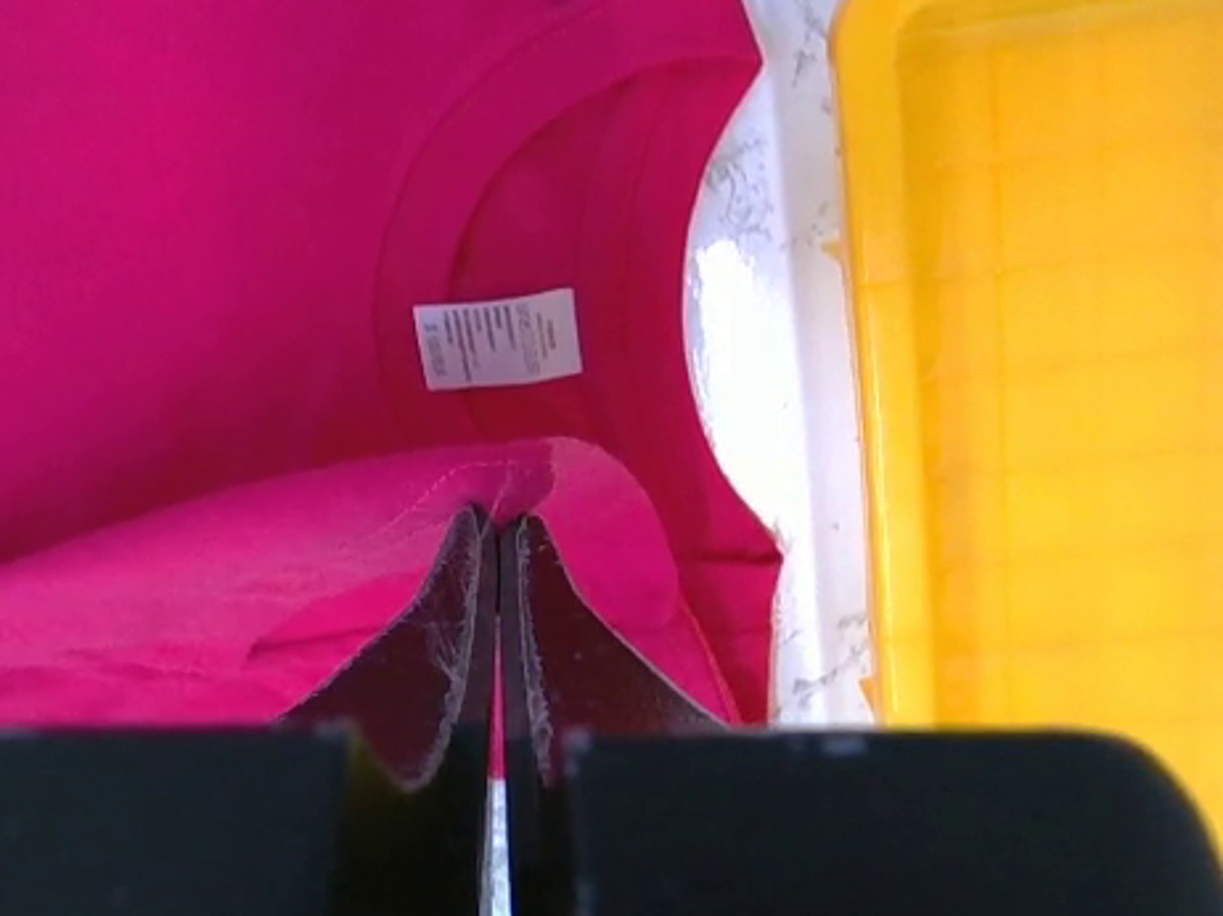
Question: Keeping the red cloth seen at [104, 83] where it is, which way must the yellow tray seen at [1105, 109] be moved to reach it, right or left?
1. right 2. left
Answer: 2.

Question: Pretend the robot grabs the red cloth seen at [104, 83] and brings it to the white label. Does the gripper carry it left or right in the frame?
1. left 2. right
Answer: 2.

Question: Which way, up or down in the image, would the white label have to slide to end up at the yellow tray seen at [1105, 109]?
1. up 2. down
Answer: 1.

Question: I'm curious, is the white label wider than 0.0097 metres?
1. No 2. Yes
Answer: 2.

